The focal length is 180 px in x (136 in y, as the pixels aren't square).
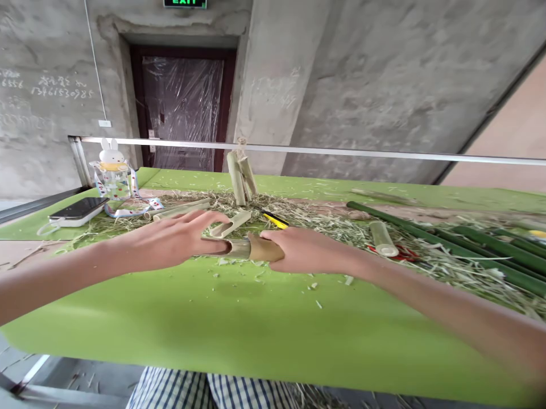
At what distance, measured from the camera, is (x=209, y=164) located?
2082mm

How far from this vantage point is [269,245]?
26.2 cm

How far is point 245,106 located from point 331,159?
5.196 ft

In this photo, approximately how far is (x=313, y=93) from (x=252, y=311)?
8.562 feet

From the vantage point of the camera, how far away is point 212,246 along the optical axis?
20.5 centimetres

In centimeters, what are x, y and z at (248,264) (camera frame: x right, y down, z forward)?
(-4.7, 14.9, 34.5)

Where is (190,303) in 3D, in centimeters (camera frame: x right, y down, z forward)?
(-11.2, 18.4, 23.0)

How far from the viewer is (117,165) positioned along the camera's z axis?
449 millimetres

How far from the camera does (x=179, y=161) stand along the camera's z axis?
1.968m

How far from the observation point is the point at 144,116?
1.588 metres

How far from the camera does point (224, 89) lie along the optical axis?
5.625 ft

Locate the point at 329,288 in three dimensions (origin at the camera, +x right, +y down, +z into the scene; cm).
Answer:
(8.1, 17.8, 33.8)

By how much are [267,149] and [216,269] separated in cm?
59.0

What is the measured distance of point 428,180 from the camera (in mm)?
3996

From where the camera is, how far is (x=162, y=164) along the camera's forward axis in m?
1.947

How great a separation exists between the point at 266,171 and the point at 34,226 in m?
1.772
